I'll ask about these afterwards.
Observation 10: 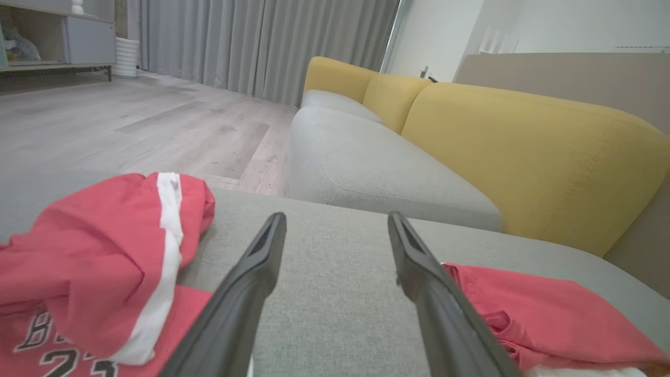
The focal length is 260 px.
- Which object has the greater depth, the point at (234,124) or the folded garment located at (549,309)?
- It's the point at (234,124).
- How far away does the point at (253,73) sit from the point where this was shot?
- Around 3283 mm.
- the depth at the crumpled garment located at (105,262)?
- I'd say 137 mm.
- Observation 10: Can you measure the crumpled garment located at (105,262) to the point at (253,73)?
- I'd say 3685 mm.
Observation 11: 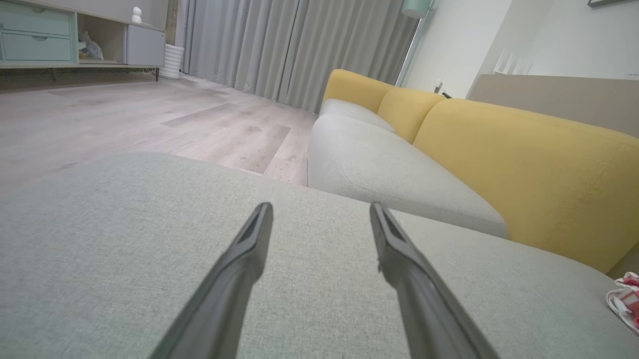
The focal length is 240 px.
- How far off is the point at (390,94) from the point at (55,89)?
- About 2653 mm apart.
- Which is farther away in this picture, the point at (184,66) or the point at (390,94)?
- That's the point at (184,66).
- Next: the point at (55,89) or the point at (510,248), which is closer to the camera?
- The point at (510,248) is in front.
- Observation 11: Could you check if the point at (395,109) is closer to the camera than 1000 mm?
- No
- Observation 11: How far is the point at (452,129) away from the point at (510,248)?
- Approximately 969 mm.
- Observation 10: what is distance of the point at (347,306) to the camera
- Depth: 218 mm.
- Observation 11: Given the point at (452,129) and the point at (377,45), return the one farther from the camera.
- The point at (377,45) is further.
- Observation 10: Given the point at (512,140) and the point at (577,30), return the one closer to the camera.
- Looks like the point at (512,140).
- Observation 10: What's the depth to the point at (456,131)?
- I'd say 1085 mm.
